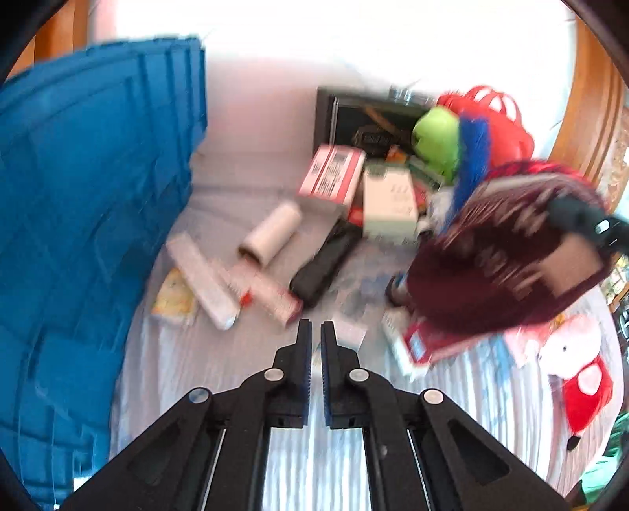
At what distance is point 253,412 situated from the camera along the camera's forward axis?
0.058 metres

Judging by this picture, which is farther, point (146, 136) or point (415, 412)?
point (146, 136)

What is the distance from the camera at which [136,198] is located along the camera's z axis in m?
0.190

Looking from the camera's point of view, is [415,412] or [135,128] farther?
[135,128]

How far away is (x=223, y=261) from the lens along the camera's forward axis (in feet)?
1.098

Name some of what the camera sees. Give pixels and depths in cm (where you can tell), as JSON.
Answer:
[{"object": "pink tube box", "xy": [271, 295], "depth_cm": 28.1}, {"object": "blue crate", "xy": [87, 220]}, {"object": "white tube", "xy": [203, 287], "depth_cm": 26.7}, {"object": "hat", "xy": [499, 260]}, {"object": "paper roll", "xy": [271, 232], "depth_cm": 31.9}]

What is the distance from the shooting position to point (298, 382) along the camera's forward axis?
0.076 meters

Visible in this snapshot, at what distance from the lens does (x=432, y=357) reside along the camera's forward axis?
8.59 inches

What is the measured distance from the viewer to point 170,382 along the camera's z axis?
213mm

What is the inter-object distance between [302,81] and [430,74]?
1.076 ft

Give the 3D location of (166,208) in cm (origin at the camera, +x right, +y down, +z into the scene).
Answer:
(-19.3, -7.6, 26.8)

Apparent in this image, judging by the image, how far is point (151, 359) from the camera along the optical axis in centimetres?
22.5

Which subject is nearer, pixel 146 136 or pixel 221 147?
pixel 146 136

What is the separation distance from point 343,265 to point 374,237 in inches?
2.45

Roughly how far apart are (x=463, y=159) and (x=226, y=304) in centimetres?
39.4

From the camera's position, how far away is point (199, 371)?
23.0 centimetres

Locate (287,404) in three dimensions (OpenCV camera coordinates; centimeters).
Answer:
(-0.8, 4.4, 6.7)

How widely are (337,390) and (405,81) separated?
0.653 meters
